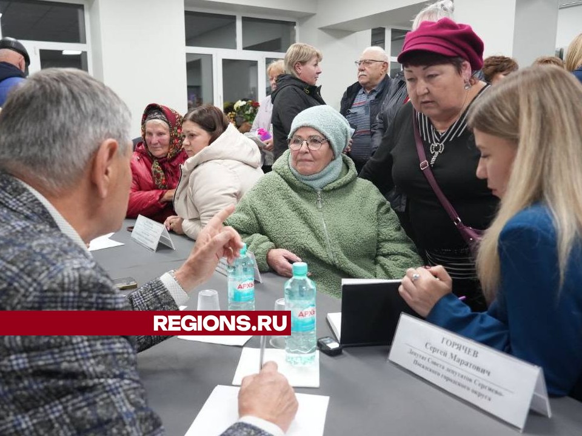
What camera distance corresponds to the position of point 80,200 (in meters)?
0.82

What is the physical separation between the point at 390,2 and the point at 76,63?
14.4 ft

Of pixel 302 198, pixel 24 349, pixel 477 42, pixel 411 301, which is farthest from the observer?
pixel 302 198

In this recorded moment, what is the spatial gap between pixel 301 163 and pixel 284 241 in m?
0.33

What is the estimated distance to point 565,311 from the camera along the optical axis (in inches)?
37.0

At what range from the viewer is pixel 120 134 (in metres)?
0.86

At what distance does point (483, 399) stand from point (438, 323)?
0.24 meters

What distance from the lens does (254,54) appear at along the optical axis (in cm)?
815

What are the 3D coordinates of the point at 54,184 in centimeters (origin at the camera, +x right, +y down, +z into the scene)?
(-37, -5, 78)

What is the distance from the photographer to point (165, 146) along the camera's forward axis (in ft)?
10.0

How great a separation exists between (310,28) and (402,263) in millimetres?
7180

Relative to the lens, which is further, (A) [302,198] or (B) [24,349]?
(A) [302,198]

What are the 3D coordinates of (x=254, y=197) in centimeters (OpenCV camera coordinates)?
(-15, -9, 204)

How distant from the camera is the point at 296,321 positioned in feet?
3.91

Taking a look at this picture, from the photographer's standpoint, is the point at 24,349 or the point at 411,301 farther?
the point at 411,301

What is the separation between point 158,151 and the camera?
3.04 meters

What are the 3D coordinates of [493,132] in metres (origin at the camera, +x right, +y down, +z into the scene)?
(0.45, -0.19, 1.11)

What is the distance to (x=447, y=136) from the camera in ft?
5.72

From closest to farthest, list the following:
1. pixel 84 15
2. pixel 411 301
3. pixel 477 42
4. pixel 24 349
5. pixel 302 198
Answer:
pixel 24 349 → pixel 411 301 → pixel 477 42 → pixel 302 198 → pixel 84 15

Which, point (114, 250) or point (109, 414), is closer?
point (109, 414)

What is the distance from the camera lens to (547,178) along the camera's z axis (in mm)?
1018

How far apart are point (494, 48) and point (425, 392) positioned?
17.4 ft

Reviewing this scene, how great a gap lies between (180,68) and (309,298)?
6.38 m
